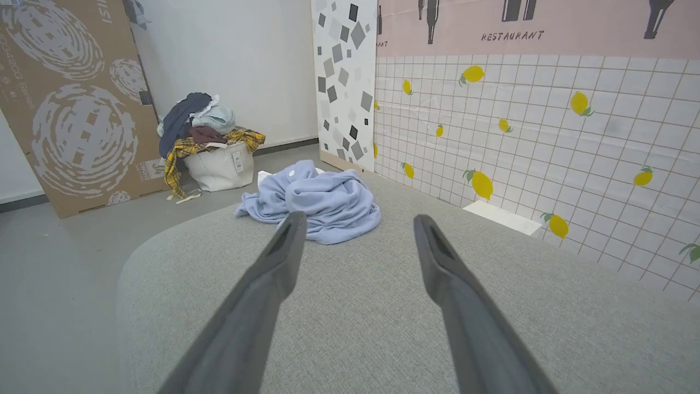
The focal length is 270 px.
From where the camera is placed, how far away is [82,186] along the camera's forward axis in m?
1.298

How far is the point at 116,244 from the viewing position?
3.566 ft

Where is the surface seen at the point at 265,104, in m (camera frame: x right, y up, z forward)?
(-0.597, 0.636, 1.876)

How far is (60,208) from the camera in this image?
4.176 feet

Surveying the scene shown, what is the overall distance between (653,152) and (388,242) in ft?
2.253

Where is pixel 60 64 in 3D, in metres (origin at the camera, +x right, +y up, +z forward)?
(-1.259, 0.565, 1.091)

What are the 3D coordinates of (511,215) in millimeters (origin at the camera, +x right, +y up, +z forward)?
(526, -66, 880)

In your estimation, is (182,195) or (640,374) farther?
(182,195)

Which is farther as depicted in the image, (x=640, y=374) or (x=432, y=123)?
(x=432, y=123)

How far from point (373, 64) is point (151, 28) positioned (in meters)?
1.205

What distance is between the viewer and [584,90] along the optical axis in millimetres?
656

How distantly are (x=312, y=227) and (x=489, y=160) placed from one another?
0.748 metres

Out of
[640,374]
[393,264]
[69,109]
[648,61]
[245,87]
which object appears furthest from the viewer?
[245,87]

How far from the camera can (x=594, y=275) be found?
1.063ft

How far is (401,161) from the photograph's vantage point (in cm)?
123.1

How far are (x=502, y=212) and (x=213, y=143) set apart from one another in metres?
1.296

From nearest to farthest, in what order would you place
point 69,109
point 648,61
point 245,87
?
point 648,61 → point 69,109 → point 245,87

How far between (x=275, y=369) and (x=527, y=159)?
870 millimetres

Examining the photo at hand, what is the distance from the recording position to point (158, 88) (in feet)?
4.910

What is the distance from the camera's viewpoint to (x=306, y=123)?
2.104 metres

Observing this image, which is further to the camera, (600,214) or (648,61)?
(600,214)

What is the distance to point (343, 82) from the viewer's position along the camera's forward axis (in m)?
1.388

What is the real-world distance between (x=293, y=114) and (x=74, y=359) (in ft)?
5.696
